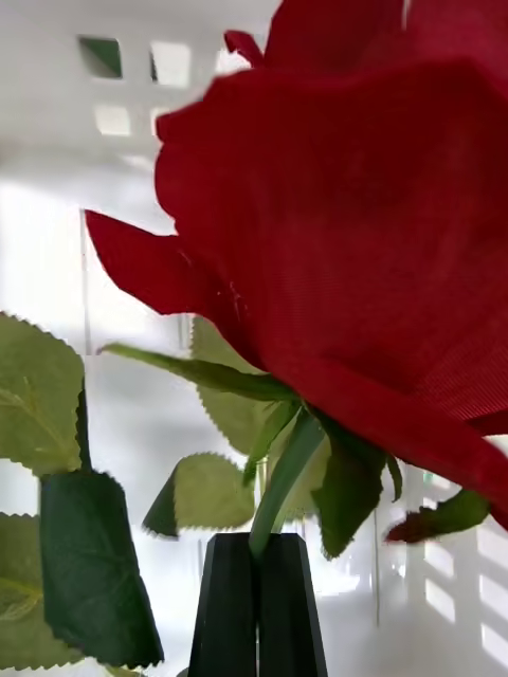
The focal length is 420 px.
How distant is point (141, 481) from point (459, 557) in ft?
0.566

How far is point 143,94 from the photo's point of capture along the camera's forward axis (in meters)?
0.173

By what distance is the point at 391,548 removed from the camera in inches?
9.89

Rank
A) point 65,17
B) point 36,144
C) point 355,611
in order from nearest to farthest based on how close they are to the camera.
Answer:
1. point 65,17
2. point 36,144
3. point 355,611

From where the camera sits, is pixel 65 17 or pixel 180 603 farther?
pixel 180 603

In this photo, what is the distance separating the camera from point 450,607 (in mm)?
222

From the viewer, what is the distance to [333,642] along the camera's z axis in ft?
0.798

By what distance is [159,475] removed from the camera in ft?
0.727

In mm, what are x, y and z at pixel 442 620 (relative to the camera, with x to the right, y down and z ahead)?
(107, 155, 227)

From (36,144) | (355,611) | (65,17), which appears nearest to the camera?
(65,17)

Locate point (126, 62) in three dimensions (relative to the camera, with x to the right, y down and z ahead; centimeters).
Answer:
(-4.6, -10.5, 15.6)

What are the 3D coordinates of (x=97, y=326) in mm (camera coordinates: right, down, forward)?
(-77, -7, 212)

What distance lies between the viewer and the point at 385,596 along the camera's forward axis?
0.250m

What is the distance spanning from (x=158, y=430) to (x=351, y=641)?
0.173 m

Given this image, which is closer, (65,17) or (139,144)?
(65,17)

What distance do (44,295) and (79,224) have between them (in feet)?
0.130

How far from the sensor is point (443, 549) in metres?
0.226

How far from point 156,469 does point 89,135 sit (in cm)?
17.0

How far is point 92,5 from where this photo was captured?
13.2 cm

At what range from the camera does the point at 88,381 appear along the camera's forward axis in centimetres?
21.1

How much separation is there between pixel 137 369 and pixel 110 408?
2.4 cm

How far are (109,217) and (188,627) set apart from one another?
0.220 m

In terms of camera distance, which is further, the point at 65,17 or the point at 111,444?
the point at 111,444
